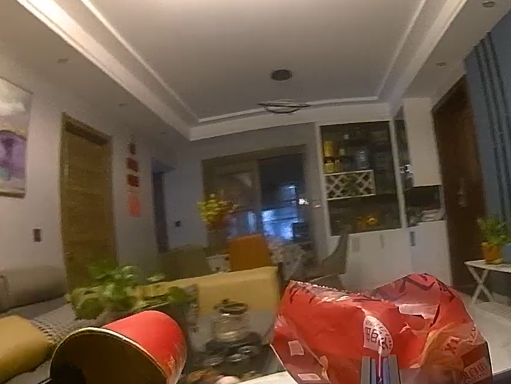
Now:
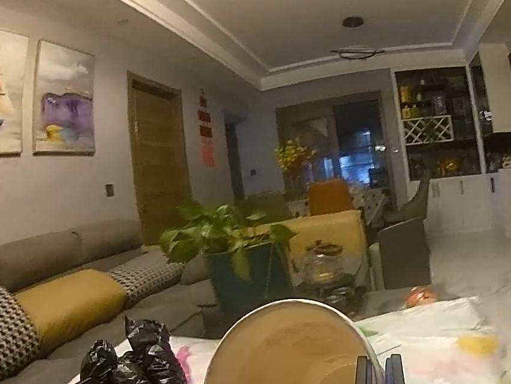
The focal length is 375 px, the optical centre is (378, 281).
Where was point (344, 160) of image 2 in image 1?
[268, 214]
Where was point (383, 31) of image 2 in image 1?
[309, 85]
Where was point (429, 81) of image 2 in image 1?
[353, 136]
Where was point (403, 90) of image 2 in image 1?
[327, 144]
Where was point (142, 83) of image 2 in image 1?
[76, 126]
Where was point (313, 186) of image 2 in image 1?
[234, 241]
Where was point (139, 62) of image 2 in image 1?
[74, 104]
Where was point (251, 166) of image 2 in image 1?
[176, 217]
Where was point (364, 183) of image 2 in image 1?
[285, 238]
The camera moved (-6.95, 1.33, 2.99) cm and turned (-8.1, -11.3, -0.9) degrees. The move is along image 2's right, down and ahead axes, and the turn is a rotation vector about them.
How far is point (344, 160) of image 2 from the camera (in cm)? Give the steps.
In image 1: (268, 214)
Lens distortion: small
With the camera's turn undone = (268, 214) rotated by (8.1, 11.3, 0.9) degrees = (344, 160)
Parallax in x = 344 - 344 = 0 px, too small to triangulate
Estimated depth ~ 486.0 cm
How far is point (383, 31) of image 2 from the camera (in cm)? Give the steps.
In image 1: (309, 85)
Lens distortion: too large to triangulate
Estimated depth ~ 361.7 cm
